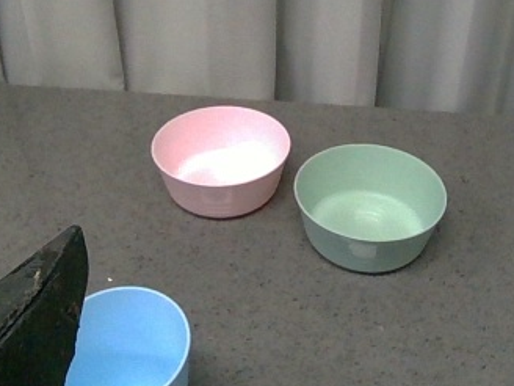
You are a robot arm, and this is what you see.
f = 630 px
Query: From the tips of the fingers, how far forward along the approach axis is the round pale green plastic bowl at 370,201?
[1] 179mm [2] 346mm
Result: [2] 346mm
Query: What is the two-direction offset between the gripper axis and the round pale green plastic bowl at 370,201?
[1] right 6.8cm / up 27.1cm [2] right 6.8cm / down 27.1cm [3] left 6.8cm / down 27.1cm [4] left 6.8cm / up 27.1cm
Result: [2] right 6.8cm / down 27.1cm
